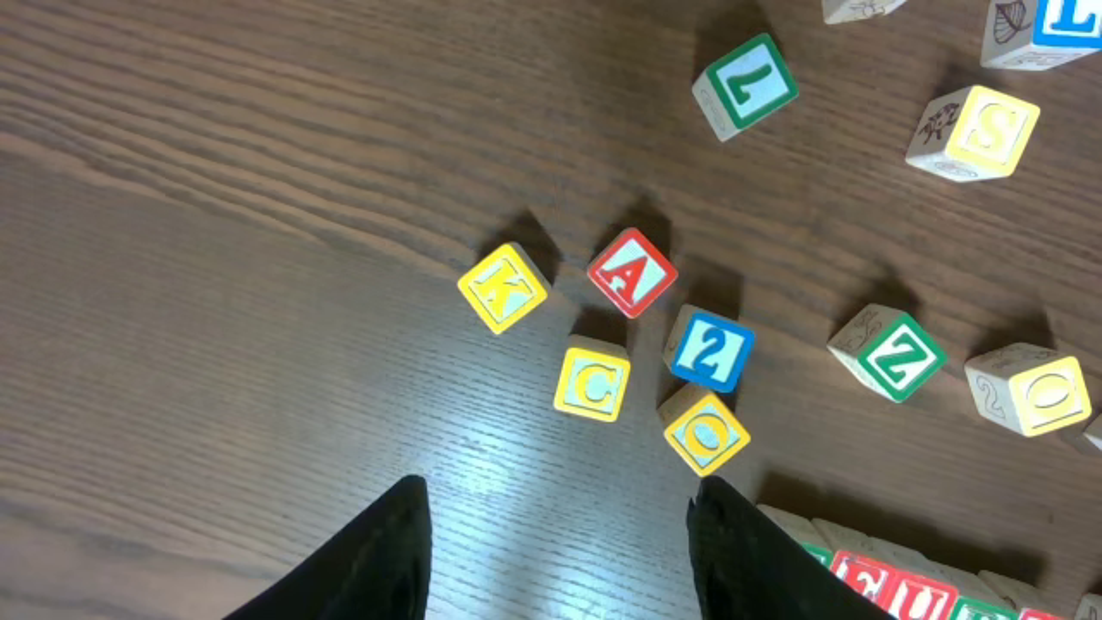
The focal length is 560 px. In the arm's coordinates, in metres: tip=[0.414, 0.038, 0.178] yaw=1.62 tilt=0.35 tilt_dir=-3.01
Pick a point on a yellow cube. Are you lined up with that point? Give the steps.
Yellow cube: at (503, 286)
Spot straight below the gripper: (563, 344)
Gap right in the picture ≈ -0.027 m
Gap up in the picture ≈ 0.027 m
Picture right, in the arm's axes = (cos(yaw), sin(yaw)) = (cos(1.62), sin(1.62)) = (-0.049, 0.999)
Picture up, in the arm's axes = (-sin(yaw), cos(yaw)) = (-0.999, -0.049)
Move = gap right · picture right + gap up · picture up = -0.027 · (-0.049, 0.999) + 0.027 · (-0.999, -0.049) = (-0.026, -0.028) m
New position = tip + move = (0.414, 0.038) + (-0.026, -0.028) = (0.388, 0.010) m
Length of the move = √((-0.026)² + (-0.028)²) = 0.038 m
Lined up (within 0.02 m)? 0.038 ≥ 0.02, so no
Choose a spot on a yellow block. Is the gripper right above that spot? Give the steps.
Yellow block: at (1051, 396)
Spot straight below the gripper: (563, 344)
Gap right in the picture ≈ 0.214 m
Gap up in the picture ≈ -0.018 m
Picture right, in the arm's axes = (cos(yaw), sin(yaw)) = (cos(1.62), sin(1.62)) = (-0.049, 0.999)
Picture up, in the arm's axes = (-sin(yaw), cos(yaw)) = (-0.999, -0.049)
Move = gap right · picture right + gap up · picture up = 0.214 · (-0.049, 0.999) + (-0.018) · (-0.999, -0.049) = (0.007, 0.215) m
New position = tip + move = (0.414, 0.038) + (0.007, 0.215) = (0.421, 0.253) m
Length of the move = √(0.007² + 0.215²) = 0.215 m
Lined up (within 0.02 m)? 0.215 ≥ 0.02, so no
